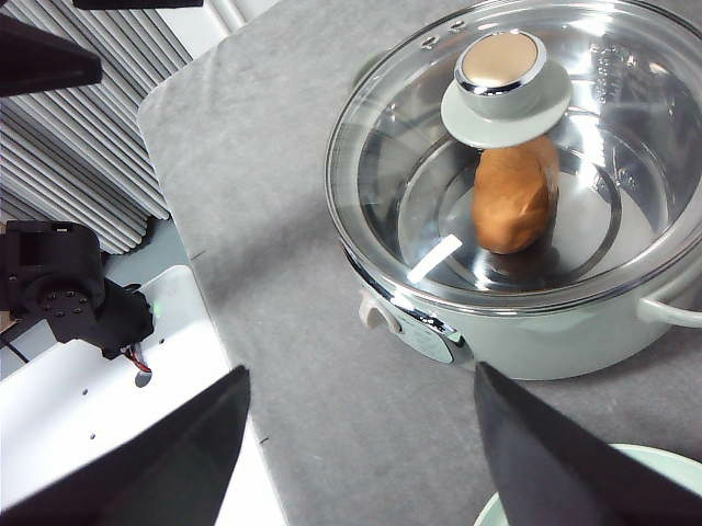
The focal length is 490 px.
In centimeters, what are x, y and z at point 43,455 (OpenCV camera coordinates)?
(-30.6, 18.7, 47.9)

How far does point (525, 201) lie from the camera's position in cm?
32.1

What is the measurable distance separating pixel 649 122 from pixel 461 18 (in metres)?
0.15

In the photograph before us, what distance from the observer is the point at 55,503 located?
6.8 centimetres

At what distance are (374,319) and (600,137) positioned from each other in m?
0.21

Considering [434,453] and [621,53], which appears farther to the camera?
[434,453]

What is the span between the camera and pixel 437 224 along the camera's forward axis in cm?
41.1

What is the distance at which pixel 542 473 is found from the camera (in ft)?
0.28

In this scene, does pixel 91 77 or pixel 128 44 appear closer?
pixel 91 77

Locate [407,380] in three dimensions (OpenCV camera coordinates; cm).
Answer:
(3.7, 9.4, 39.3)

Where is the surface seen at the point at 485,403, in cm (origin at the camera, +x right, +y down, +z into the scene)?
(2.8, 3.2, 11.2)

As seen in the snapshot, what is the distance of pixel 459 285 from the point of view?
0.28 meters

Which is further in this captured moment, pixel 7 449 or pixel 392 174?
pixel 7 449

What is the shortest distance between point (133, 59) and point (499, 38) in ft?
4.12

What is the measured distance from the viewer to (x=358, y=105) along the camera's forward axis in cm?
36.4

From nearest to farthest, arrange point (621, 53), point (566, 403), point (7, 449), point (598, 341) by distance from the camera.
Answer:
1. point (598, 341)
2. point (621, 53)
3. point (566, 403)
4. point (7, 449)

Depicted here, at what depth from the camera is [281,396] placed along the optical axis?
0.42m

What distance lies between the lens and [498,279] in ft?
1.22

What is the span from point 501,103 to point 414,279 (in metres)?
0.11

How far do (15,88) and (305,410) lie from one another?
302 millimetres

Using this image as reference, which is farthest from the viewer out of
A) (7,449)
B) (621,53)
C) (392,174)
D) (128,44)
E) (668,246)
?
(128,44)

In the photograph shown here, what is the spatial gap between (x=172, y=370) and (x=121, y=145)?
3.661 feet

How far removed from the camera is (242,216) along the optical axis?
53.9 cm
